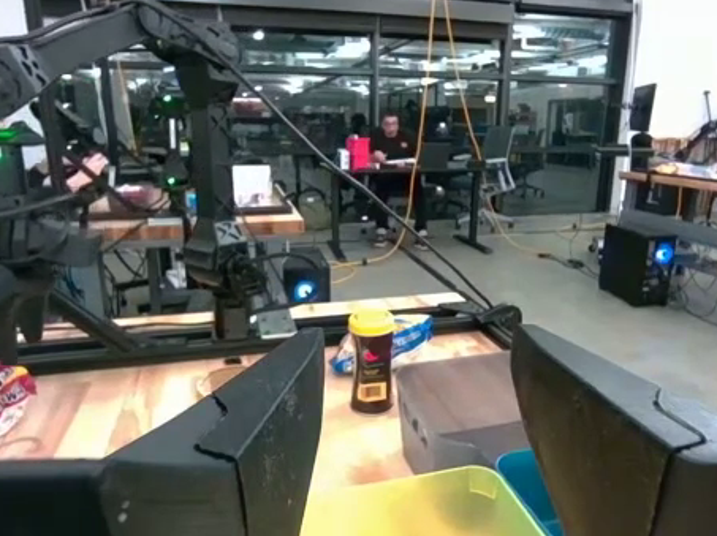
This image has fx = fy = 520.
Q1. Current distance from fingertips to the yellow bin at [448, 513], in cm? Reply in plain English.
A1. The gap is 31.5 cm.

